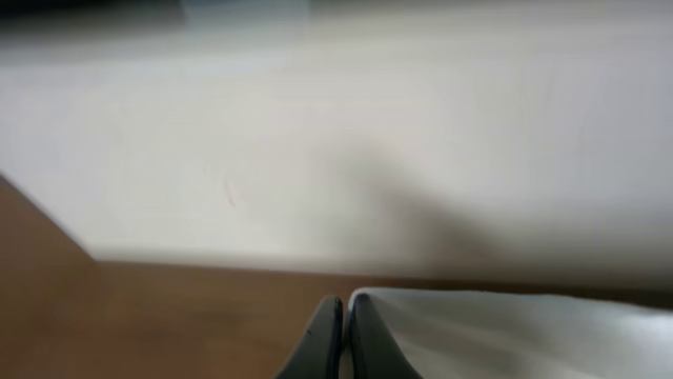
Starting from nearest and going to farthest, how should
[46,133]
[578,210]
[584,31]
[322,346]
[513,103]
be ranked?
[322,346] → [584,31] → [513,103] → [578,210] → [46,133]

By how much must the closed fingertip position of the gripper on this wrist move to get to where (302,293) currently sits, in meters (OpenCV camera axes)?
(-0.060, 0.133, 0.458)

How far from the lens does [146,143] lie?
17.34 inches

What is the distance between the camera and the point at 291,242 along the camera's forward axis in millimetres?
539

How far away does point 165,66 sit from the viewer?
361 mm

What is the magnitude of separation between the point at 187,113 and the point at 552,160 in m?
0.407

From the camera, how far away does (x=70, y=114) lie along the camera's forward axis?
16.90 inches

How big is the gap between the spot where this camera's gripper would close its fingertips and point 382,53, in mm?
272

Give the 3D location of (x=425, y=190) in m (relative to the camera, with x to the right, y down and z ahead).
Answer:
(0.104, 0.000, 0.414)

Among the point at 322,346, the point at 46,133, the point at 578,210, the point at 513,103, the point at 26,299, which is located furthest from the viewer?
the point at 26,299

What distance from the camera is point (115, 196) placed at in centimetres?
53.1

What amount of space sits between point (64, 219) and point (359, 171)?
556 millimetres

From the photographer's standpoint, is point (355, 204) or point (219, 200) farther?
point (219, 200)

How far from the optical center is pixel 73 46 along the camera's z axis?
366 mm

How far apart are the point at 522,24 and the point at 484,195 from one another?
0.192 m

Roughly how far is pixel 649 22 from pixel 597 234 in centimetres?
25.4

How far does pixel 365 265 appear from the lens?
550 millimetres

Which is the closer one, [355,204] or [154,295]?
[355,204]

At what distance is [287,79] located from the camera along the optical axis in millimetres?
347

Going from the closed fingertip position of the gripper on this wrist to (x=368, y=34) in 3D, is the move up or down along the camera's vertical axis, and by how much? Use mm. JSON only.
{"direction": "up", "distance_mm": 173}

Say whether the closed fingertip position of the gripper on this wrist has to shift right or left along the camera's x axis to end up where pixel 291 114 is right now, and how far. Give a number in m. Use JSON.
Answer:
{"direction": "left", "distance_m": 0.051}

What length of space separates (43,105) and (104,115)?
0.278ft

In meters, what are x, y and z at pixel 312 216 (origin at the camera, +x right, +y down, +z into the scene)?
(-0.038, 0.037, 0.485)

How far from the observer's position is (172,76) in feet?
1.205

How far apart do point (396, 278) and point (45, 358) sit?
563 millimetres

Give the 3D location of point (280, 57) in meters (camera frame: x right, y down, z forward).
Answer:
(-0.058, -0.129, 0.332)

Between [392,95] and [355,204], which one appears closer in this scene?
[392,95]
